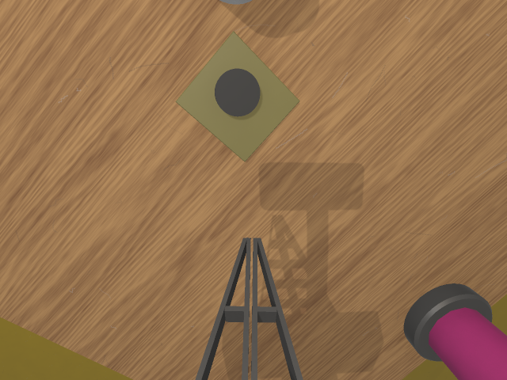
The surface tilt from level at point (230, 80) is 0°.
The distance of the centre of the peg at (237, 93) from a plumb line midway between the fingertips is 60 mm.
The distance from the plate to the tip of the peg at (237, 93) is 12 mm.
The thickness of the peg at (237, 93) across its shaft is 30 mm.
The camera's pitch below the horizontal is 69°.
